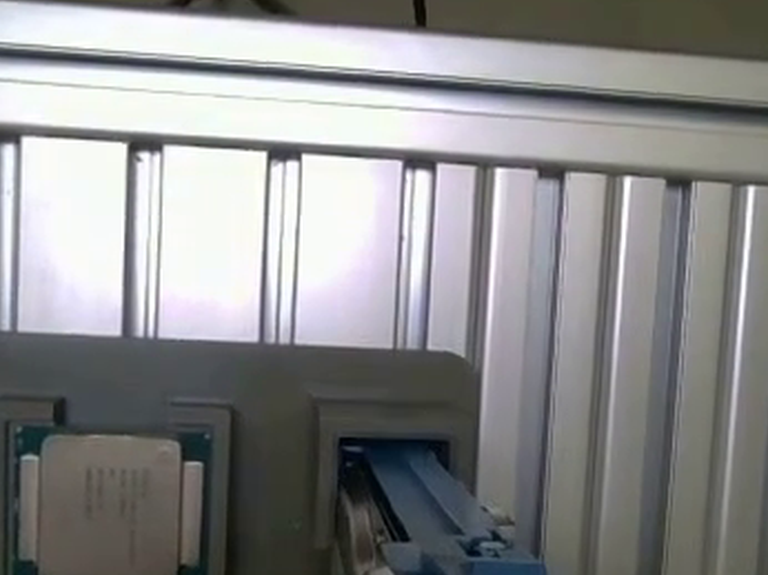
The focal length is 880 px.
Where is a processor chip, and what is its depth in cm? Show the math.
Location: (109, 489)
Edges: (38, 510), (180, 510)
Size in the image = 180 − 38 = 142 px
True size ≈ 3.8 cm
Distance from the camera = focal length × true size / size in the image = 880 × 3.8 / 142 = 23.5 cm
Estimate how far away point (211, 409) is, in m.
0.246
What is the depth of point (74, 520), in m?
0.236
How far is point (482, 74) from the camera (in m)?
0.257
